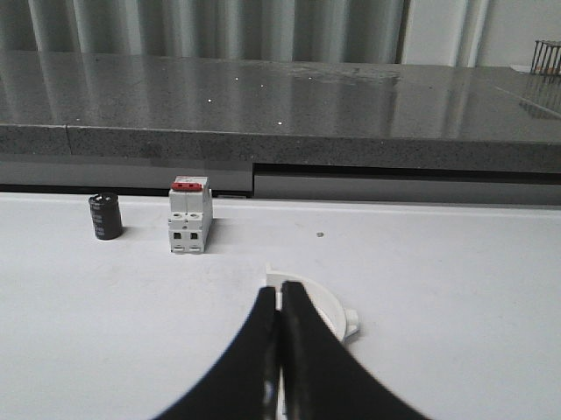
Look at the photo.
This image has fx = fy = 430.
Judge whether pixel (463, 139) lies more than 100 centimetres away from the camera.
no

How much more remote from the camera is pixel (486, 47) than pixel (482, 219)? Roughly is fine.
54 centimetres

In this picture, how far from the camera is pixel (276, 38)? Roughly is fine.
110 centimetres

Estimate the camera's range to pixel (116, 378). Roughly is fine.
32 centimetres

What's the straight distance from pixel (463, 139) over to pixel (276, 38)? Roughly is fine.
70 centimetres

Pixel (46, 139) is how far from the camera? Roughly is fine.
54 centimetres

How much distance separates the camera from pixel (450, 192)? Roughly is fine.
59 centimetres

